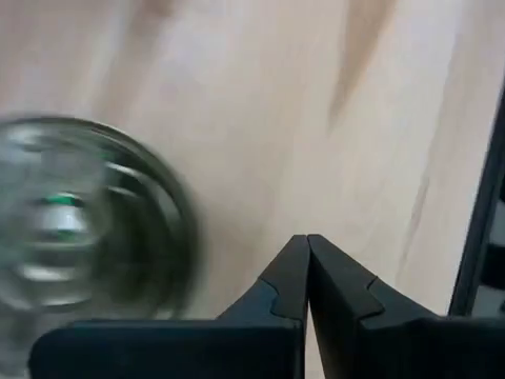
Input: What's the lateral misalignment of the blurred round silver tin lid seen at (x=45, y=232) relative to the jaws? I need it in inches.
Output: left 4.0 in
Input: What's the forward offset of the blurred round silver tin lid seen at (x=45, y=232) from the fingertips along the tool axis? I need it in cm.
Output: 2.2 cm
